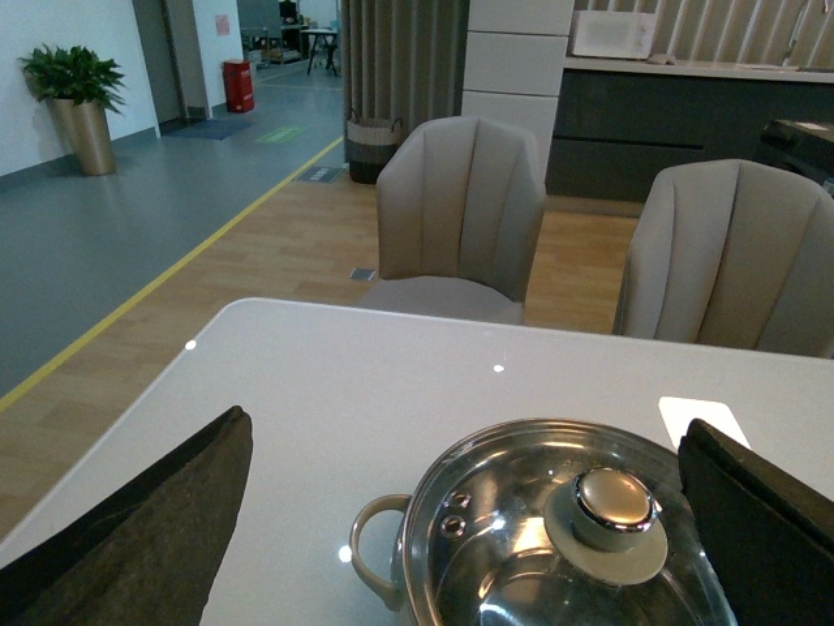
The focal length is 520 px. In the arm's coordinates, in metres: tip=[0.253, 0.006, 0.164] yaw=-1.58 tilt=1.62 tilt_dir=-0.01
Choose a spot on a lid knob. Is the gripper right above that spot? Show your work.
Lid knob: at (613, 505)
Spot straight below the gripper: below the image
Error right in the image ≈ 0.103 m
Error up in the image ≈ 0.123 m
Image right, in the arm's axes = (cos(yaw), sin(yaw)) = (cos(-1.58), sin(-1.58)) = (-0.009, -1.000)
Image up, in the arm's axes = (-sin(yaw), cos(yaw)) = (1.000, -0.009)
Move = error right × image right + error up × image up = 0.103 × (-0.009, -1.000) + 0.123 × (1.000, -0.009) = (0.122, -0.104) m
Goal = tip + move = (0.253, 0.006) + (0.122, -0.104) = (0.375, -0.098) m
Length of the move = √(0.122² + (-0.104)²) = 0.160 m
Lined up (within 0.02 m)? 0.160 ≥ 0.02, so no
